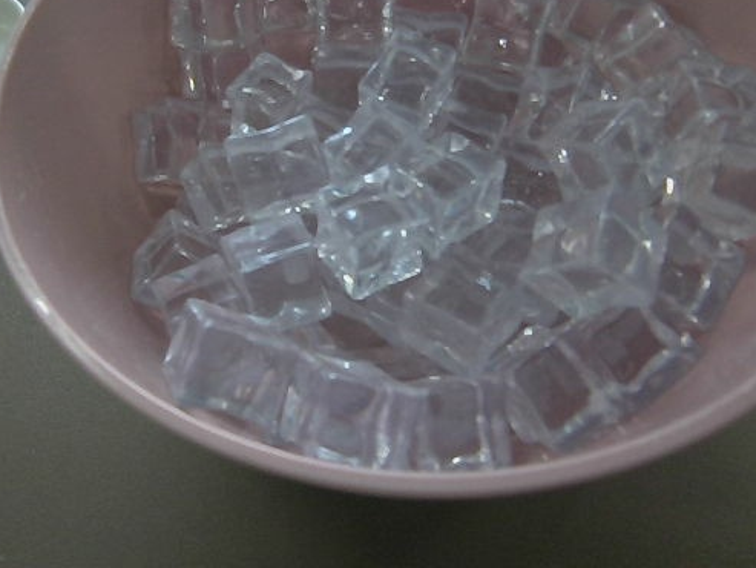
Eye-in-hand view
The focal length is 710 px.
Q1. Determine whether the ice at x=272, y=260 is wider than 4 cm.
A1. No

